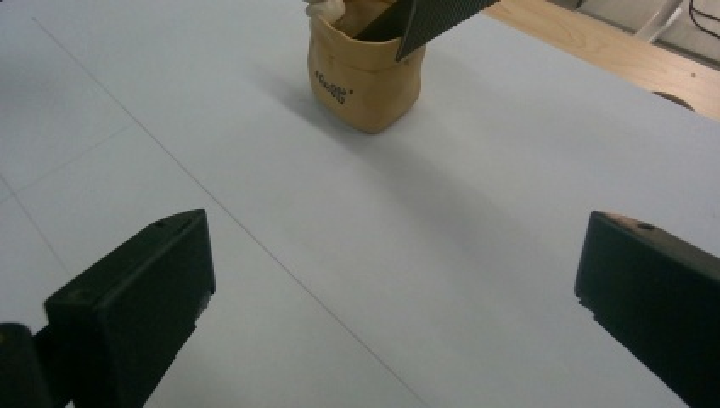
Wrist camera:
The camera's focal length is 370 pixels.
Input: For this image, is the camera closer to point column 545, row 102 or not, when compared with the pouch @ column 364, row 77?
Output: No
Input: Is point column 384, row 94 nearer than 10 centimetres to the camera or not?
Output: No
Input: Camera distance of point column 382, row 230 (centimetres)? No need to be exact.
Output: 24 centimetres
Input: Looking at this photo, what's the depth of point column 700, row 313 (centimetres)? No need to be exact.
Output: 6 centimetres
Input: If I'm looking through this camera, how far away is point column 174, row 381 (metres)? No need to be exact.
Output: 0.19 metres
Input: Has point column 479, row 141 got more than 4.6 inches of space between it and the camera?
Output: Yes
